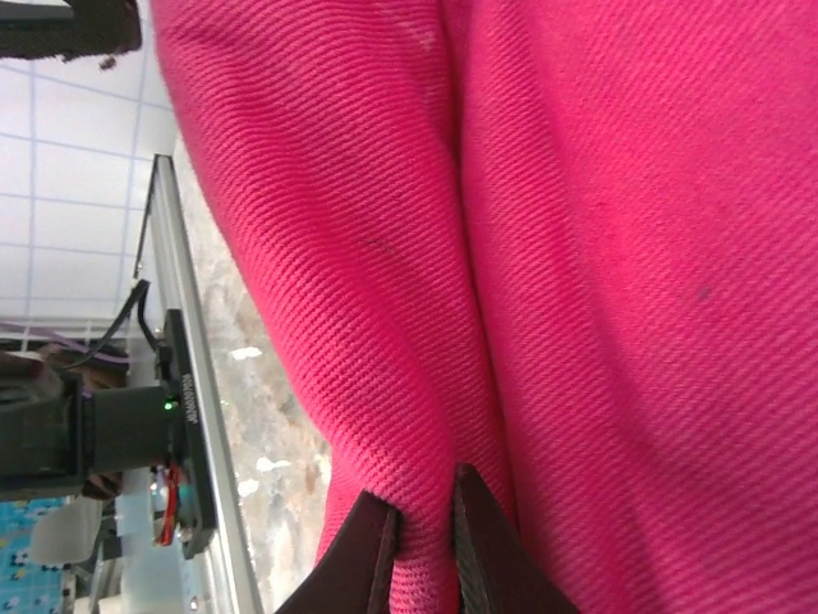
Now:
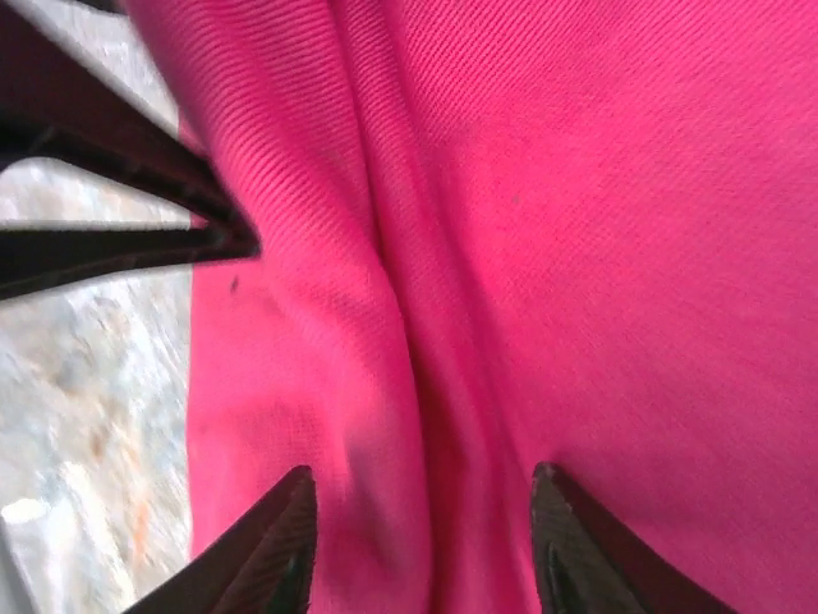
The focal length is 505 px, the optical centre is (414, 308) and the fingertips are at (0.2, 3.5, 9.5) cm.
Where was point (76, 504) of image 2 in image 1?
[293, 529]
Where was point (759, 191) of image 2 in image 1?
out of view
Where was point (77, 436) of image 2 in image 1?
[297, 468]
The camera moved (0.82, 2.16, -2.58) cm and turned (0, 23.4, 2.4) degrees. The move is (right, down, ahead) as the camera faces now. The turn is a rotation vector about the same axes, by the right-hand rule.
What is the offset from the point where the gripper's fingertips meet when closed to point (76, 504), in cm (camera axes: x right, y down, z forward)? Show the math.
In image 1: (293, 529)
Lens distortion: small
Corrected for the turn = (293, 529) rotated by (0, -23.4, -2.4) degrees = (48, 586)
Disparity in y = 586 - 504 = 82 px
Pixels from centre = 586 - 308 = 278 px
Depth = (focal length * move down - pixels from centre * move ahead) / disparity = (505 * 2.16 - 278 * (-2.58)) / 82 = (1090.8 - (-717.24)) / 82 = 1808.04 / 82 = 22.0 cm
Right of the camera ~ -15.0 cm
Down from the camera ~ 8.7 cm
From the fingertips = (right, down, depth) - fingertips = (-15.0, 8.7, 22.0) - (0.2, 3.5, 9.5) = (-15.2, 5.2, 12.5) cm
Between the fingers? no
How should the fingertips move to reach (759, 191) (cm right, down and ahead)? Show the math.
In image 1: out of view, so can't triangulate
Depth ~ 8.9 cm
Right of the camera ~ 6.2 cm
Down from the camera ~ -2.1 cm
From the fingertips = (right, down, depth) - fingertips = (6.2, -2.1, 8.9) - (0.2, 3.5, 9.5) = (6.0, -5.6, -0.6) cm
Between the fingers? no
